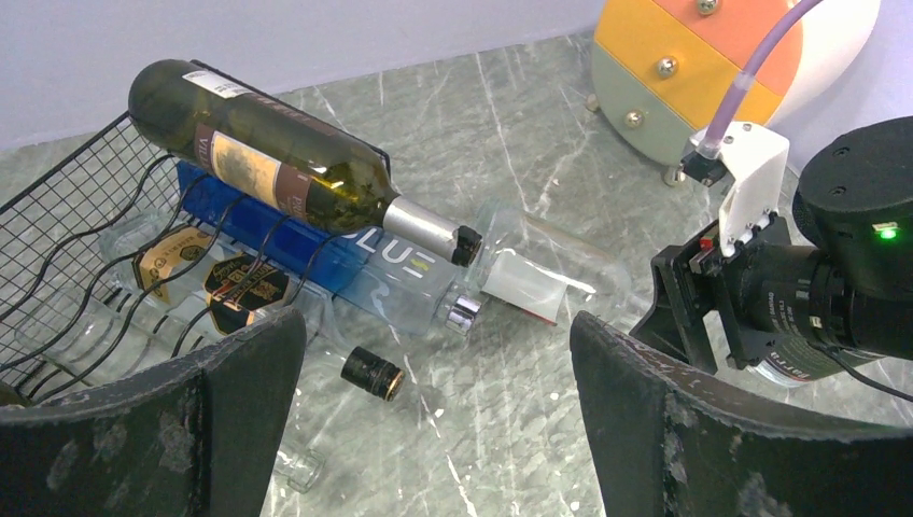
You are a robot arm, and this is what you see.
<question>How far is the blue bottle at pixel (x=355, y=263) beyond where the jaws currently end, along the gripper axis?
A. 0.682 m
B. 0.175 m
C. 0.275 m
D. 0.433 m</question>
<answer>B</answer>
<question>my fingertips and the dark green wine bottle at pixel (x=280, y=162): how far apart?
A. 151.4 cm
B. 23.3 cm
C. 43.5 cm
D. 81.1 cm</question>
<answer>B</answer>
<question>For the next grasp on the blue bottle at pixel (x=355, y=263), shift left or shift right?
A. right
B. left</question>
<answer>B</answer>
